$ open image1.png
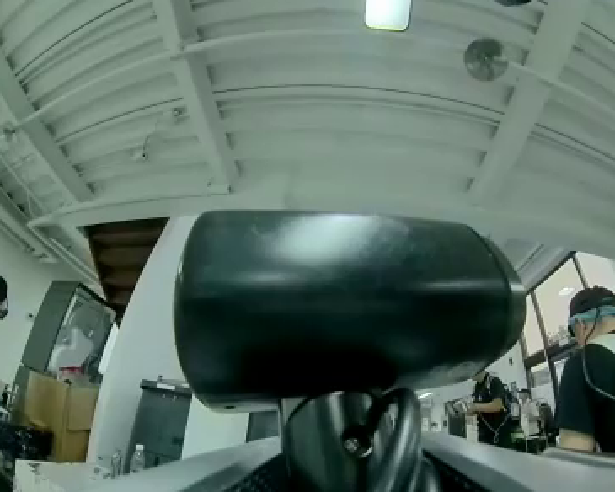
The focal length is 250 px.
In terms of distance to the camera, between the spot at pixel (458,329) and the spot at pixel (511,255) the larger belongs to the spot at pixel (511,255).
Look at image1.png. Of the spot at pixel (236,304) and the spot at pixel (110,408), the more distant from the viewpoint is the spot at pixel (110,408).
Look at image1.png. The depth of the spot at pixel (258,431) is 1.21 m.
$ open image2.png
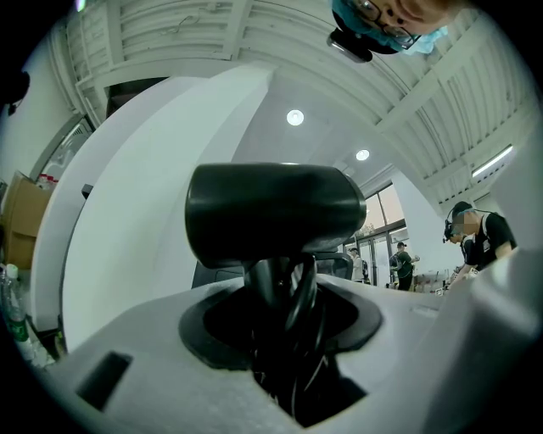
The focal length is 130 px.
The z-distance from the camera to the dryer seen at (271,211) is 0.08 m.
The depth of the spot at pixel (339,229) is 0.09 m.
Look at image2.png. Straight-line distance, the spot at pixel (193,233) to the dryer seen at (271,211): 0.05 m.
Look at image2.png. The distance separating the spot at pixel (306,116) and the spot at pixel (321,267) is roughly 4.66 m.
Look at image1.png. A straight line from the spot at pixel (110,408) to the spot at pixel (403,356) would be 1.96 m long.
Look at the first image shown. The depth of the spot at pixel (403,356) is 0.08 m.
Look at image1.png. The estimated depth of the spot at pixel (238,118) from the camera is 1.72 m.
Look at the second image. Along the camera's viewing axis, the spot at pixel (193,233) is 0.07 m out.
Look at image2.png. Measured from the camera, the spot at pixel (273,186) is 0.08 m away.
